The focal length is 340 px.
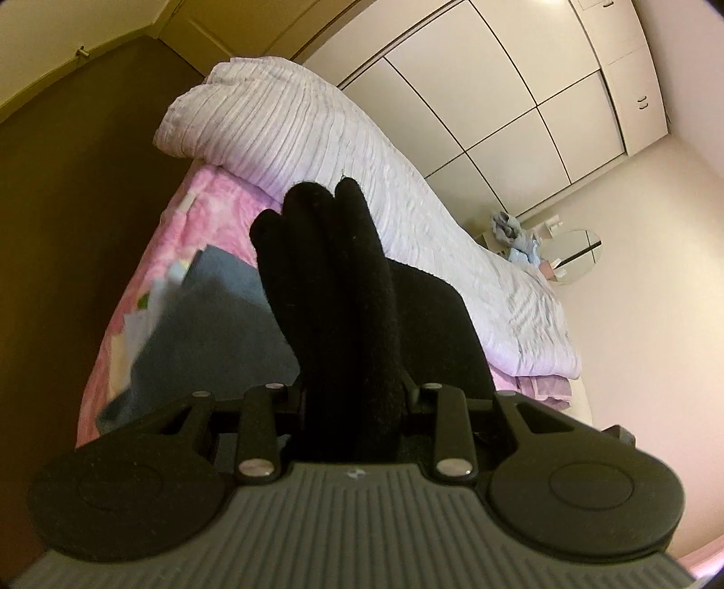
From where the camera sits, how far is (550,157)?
2.12 meters

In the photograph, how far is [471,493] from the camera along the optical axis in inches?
2.01

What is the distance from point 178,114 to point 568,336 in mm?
1942

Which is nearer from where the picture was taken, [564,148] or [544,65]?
[544,65]

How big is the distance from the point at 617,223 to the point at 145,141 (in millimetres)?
3027

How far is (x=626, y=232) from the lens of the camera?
75.89 inches

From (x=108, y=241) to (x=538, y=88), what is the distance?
7.882 ft

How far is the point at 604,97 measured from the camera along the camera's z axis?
1.57 m

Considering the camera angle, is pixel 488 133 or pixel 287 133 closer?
pixel 287 133

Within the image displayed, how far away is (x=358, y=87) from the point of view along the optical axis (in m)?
1.74

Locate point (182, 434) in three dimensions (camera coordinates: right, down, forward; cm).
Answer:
(-4.1, 3.4, 6.7)

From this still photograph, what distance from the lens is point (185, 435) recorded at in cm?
6.7

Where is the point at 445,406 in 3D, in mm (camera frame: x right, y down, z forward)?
(24, 31, 85)

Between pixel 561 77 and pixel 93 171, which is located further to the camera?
pixel 561 77

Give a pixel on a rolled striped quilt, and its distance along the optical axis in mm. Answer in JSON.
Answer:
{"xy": [317, 136], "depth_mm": 646}

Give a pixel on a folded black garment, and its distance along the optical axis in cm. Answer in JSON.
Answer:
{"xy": [344, 317], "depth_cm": 10.2}

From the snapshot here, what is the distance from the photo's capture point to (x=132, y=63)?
1.05 m

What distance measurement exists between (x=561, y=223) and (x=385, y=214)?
232.0cm

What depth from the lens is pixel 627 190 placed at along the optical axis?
6.580 ft
